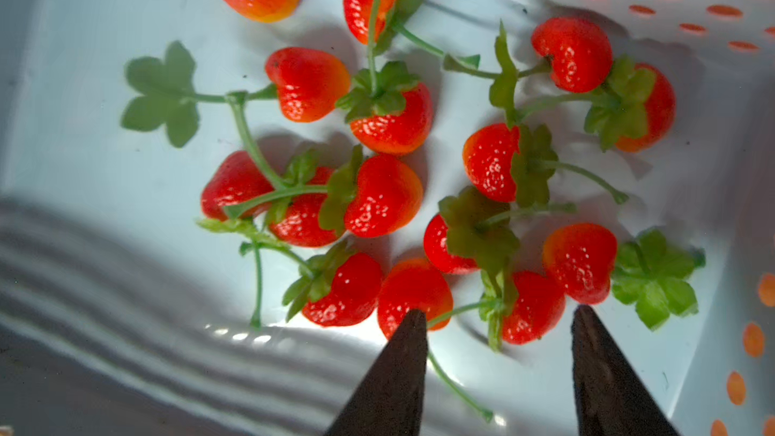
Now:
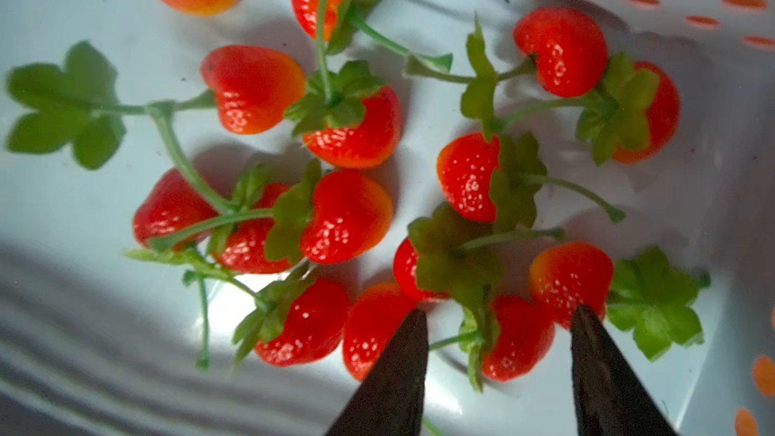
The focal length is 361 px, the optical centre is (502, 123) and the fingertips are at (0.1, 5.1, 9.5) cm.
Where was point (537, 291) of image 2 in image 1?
[550, 264]
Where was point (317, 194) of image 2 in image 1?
[359, 175]
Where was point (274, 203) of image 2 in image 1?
[327, 180]
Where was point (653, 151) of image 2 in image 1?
[652, 140]
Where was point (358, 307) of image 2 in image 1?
[391, 278]
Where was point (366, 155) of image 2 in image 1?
[402, 141]
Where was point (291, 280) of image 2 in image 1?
[333, 252]
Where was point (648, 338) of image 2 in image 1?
[649, 310]
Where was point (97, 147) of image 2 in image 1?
[182, 129]
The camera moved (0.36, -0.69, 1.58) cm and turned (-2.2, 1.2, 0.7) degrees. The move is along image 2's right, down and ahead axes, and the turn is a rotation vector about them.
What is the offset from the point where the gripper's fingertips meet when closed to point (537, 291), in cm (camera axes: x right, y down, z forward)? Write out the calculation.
Match in image 1: (550, 264)
Lens distortion: small
Corrected for the turn = (550, 264) rotated by (2.2, -1.2, -0.7) degrees = (543, 247)
Disparity in y = 247 - 291 = -44 px
Pixels from centre = 247 - 123 = 124 px
Depth = (focal length × move down - pixels from centre × move ahead) / disparity = (361 × (-0.69) - 124 × 1.58) / (-44) = (-249.09 - 195.92) / (-44) = -445.01 / (-44) = 10.1 cm
Right of the camera ≈ 1.0 cm
Down from the camera ≈ 4.4 cm
From the fingertips = (right, down, depth) - fingertips = (1.0, 4.4, 10.1) - (0.1, 5.1, 9.5) = (0.9, -0.7, 0.6) cm
If I closed now, would that point be between the fingertips? maybe
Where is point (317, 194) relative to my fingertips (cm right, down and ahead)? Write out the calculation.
Match in image 1: (359, 175)
Lens distortion: small
Corrected for the turn = (359, 175) rotated by (2.2, -1.2, -0.7) degrees = (351, 163)
Disparity in x = 351 - 317 = 34 px
Pixels from centre = 351 - 502 = -151 px
Depth = (focal length × move right - pixels from centre × move ahead) / disparity = (361 × 0.36 - (-151) × 1.58) / 34 = (129.96 - (-238.58)) / 34 = 368.54 / 34 = 10.8 cm
Right of the camera = (x - centre x) × depth / focal length = (317 - 502) × 10.8 / 361 = -5.5 cm
Down from the camera = (y - centre y) × depth / focal length = (194 - 123) × 10.8 / 361 = 2.1 cm
From the fingertips = (right, down, depth) - fingertips = (-5.5, 2.1, 10.8) - (0.1, 5.1, 9.5) = (-5.6, -3.0, 1.3) cm
If I closed now, would that point be between the fingertips? no
